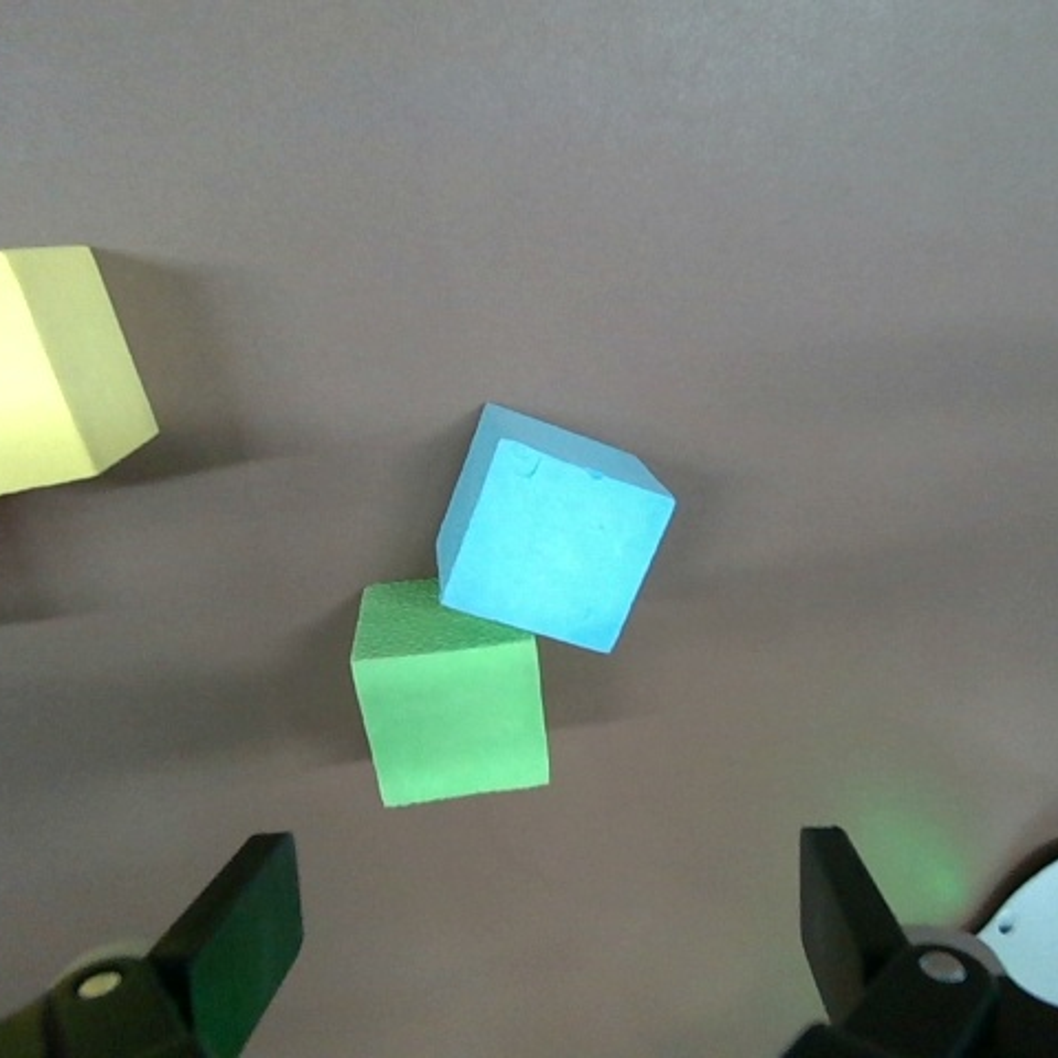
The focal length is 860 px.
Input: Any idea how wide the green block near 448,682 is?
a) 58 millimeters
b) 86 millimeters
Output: a) 58 millimeters
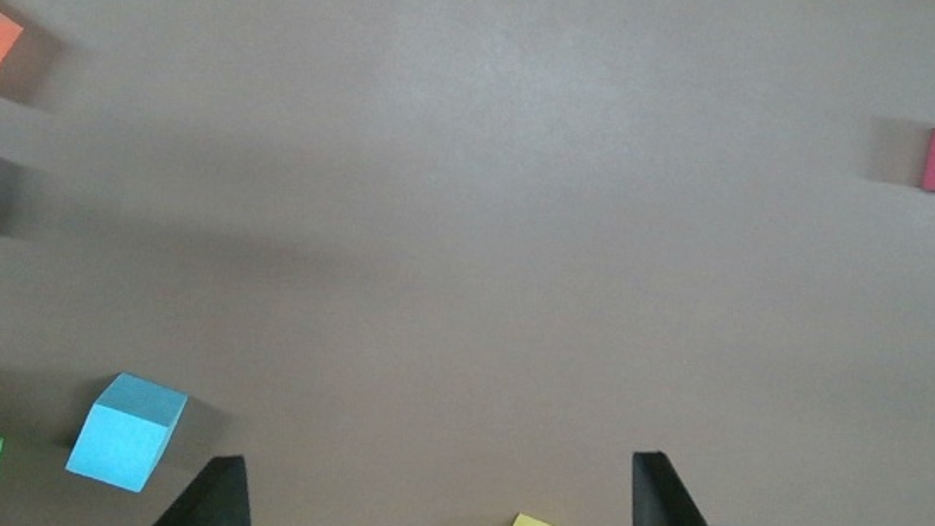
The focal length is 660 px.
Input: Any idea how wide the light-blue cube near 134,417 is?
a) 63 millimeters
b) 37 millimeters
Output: a) 63 millimeters
